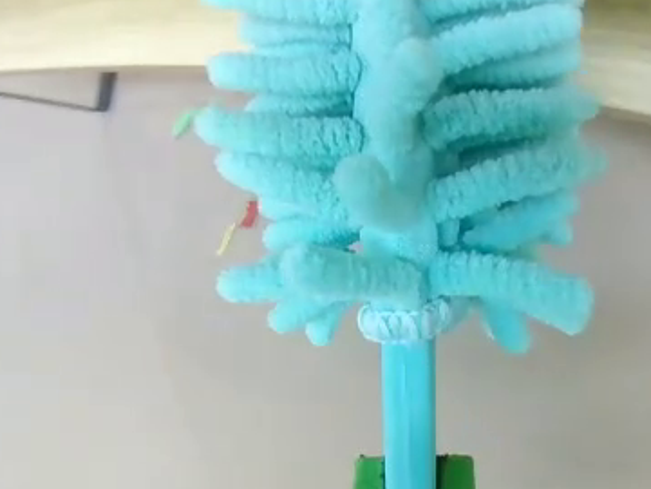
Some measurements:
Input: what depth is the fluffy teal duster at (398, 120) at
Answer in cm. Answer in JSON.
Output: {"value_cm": 9.6}
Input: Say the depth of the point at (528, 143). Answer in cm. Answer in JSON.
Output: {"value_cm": 10.0}
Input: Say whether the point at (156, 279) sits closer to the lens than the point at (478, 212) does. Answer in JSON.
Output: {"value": false}
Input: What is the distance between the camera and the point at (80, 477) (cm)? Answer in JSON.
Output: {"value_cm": 50.2}
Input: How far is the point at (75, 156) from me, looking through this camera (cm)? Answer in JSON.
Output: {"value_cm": 48.0}
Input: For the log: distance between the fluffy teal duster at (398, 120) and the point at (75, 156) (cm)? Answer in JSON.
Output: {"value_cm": 43.8}
